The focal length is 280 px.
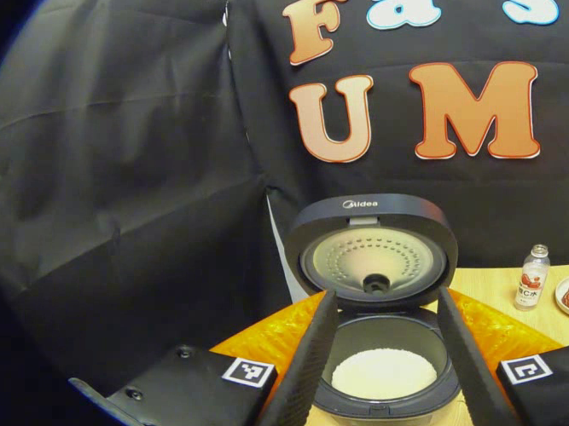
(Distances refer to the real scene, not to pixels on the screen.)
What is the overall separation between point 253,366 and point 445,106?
800mm

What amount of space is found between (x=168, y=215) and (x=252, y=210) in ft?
1.41

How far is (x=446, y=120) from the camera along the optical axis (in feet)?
2.06

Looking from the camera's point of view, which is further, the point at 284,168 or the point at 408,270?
the point at 284,168

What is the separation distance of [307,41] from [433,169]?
0.72 metres

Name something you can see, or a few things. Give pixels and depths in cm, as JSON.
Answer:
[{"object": "open rice cooker", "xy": [380, 301], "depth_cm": 41.7}]

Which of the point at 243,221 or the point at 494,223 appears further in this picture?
the point at 243,221

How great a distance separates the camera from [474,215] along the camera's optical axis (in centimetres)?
67.5

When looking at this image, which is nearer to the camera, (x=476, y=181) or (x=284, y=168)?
(x=476, y=181)

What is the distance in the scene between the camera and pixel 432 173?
2.382 feet

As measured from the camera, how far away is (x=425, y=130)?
68.4 cm

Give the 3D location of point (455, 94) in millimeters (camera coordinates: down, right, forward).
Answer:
(-376, 451, 571)

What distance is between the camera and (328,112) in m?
0.90

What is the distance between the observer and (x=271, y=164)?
3.926 ft

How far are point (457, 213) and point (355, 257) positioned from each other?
546mm

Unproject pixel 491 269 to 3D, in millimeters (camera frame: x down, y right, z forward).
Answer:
(223, 606, 639)

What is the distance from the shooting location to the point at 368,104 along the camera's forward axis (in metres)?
0.78

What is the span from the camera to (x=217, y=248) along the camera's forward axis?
3.297 ft
